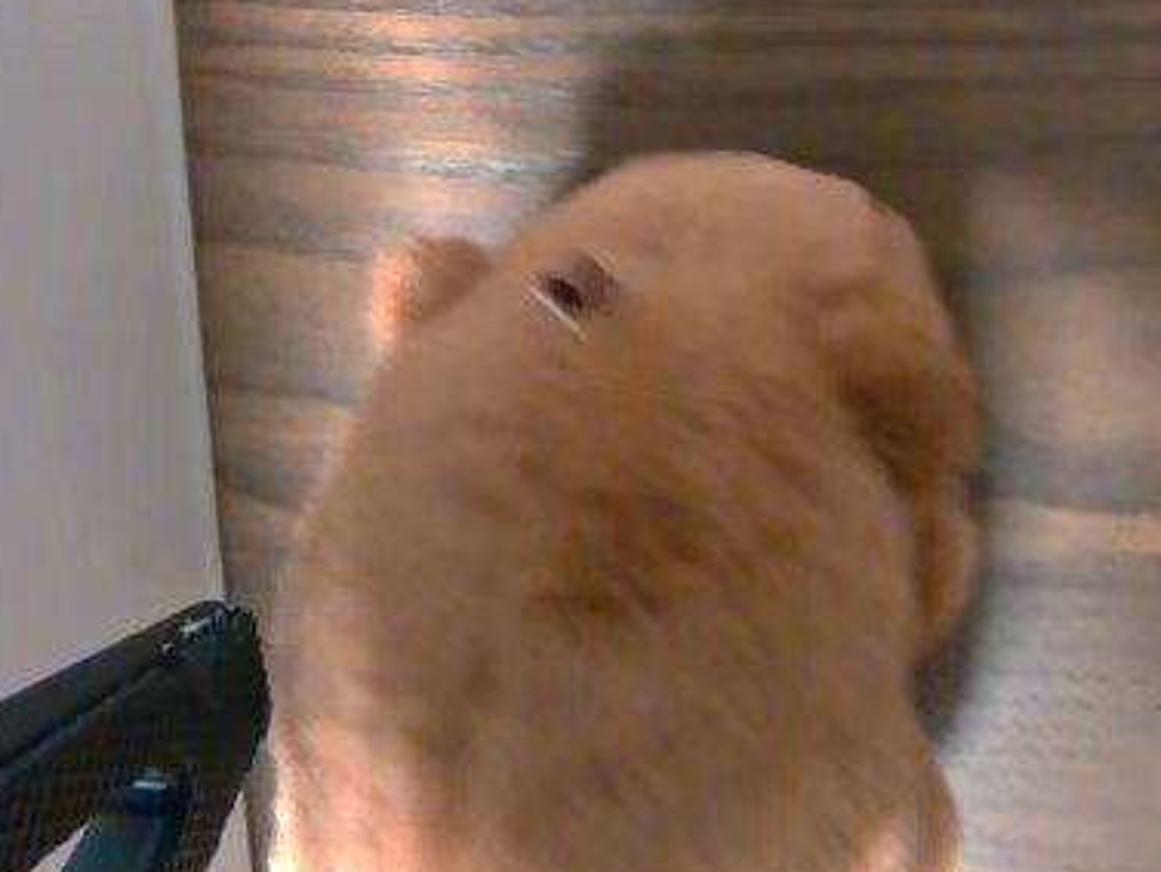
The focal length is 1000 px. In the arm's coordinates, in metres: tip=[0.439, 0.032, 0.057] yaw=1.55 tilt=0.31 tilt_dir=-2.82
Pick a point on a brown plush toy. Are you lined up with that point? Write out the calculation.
Brown plush toy: pixel (626, 583)
Spot straight below the gripper: (706, 695)
Offset right in the picture ≈ -0.007 m
Offset up in the picture ≈ 0.012 m
Picture right, in the arm's axes = (cos(yaw), sin(yaw)) = (cos(1.55), sin(1.55)) = (0.021, 1.000)
Picture up, in the arm's axes = (-sin(yaw), cos(yaw)) = (-1.000, 0.021)
Move = offset right × picture right + offset up × picture up = -0.007 × (0.021, 1.000) + 0.012 × (-1.000, 0.021) = (-0.012, -0.007) m
New position = tip + move = (0.439, 0.032) + (-0.012, -0.007) = (0.427, 0.025) m
Length of the move = √((-0.012)² + (-0.007)²) = 0.014 m
Lined up (within 0.02 m)? 0.014 < 0.02, so yes
